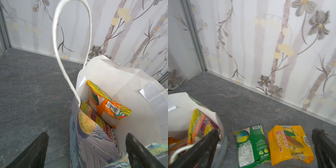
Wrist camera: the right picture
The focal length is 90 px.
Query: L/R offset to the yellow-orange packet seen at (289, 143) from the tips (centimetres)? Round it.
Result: right by 10 centimetres
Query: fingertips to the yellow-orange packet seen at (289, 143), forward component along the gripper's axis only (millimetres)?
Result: 169 millimetres
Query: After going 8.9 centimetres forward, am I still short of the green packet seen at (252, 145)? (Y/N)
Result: Y
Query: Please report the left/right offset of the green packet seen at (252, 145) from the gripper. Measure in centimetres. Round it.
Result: left by 5 centimetres
